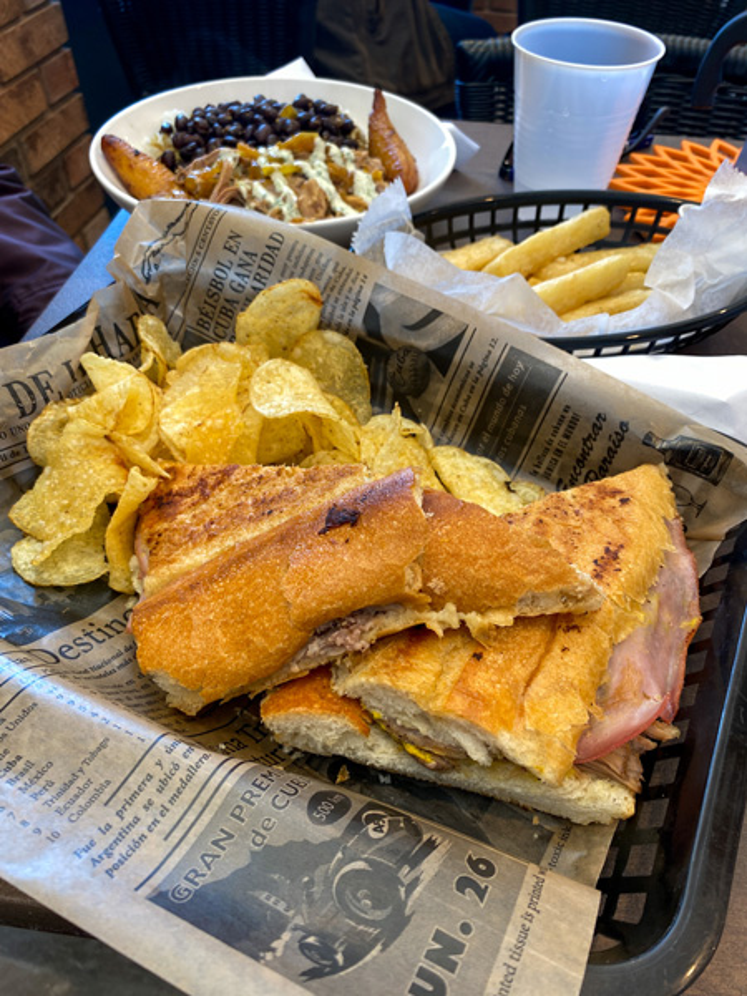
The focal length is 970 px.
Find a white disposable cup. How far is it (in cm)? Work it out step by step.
Position in the image: (576, 98)
Endpoints: (543, 190), (603, 20)
Apparent size = √((603 − 543)² + (190 − 20)²) = 180 px
True size ≈ 9.7 cm
Distance = focal length × true size ÷ apparent size = 970 × 9.7 ÷ 180 = 52.3 cm
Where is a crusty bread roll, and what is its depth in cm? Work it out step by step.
Position in the image: (321, 575)
Endpoints: (141, 585), (563, 555)
Apparent size = √((563 − 141)² + (585 − 555)²) = 423 px
True size ≈ 14.7 cm
Distance = focal length × true size ÷ apparent size = 970 × 14.7 ÷ 423 = 33.7 cm
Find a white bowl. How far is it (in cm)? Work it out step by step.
Position in the image: (286, 90)
Endpoints: (107, 123), (452, 140)
Apparent size = √((452 − 107)² + (140 − 123)²) = 345 px
True size ≈ 22.9 cm
Distance = focal length × true size ÷ apparent size = 970 × 22.9 ÷ 345 = 64.4 cm
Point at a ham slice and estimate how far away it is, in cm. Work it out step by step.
Position in the image: (648, 658)
Endpoints: (603, 756), (681, 523)
Apparent size = √((681 − 603)² + (756 − 523)²) = 246 px
True size ≈ 8.6 cm
Distance = focal length × true size ÷ apparent size = 970 × 8.6 ÷ 246 = 33.9 cm
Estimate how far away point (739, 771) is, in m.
0.307
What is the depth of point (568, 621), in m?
0.338
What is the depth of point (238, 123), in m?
0.611
